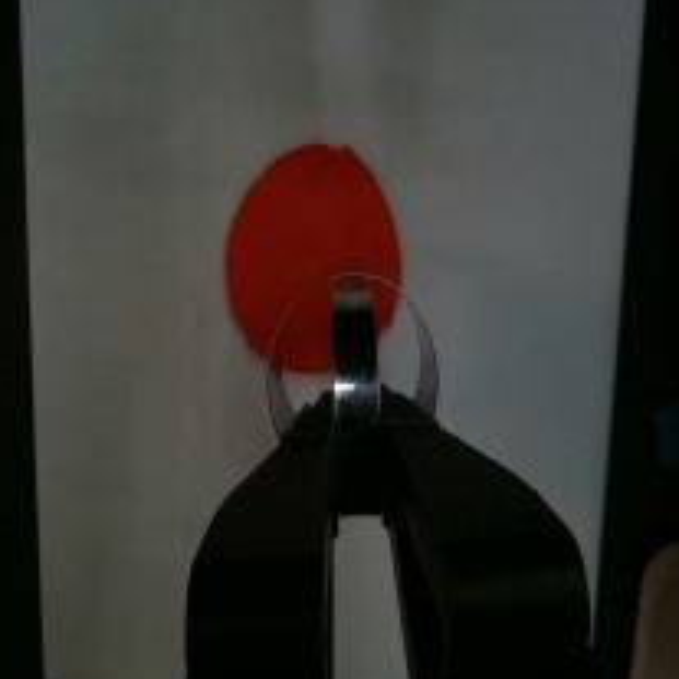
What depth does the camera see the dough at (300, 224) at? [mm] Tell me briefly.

235 mm or so.

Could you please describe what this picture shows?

A dark gripper with thin, curved metallic loops at its tip reaches over a flat, red, roughly oval piece of material lying on a pale surface with dark areas on either side.

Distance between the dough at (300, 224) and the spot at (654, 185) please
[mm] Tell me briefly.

I'd say 160 mm.

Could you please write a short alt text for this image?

A dark gripper over a flat red oval on a pale surface.

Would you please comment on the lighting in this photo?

The photo is dimly lit, and the image looks a little soft.

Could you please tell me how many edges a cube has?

A cube has twelve edges.

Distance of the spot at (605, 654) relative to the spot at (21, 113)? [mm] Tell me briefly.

I'd say 344 mm.

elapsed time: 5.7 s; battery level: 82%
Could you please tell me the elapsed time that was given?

5.7 seconds

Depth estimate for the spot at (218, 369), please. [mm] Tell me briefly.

I'd say 241 mm.

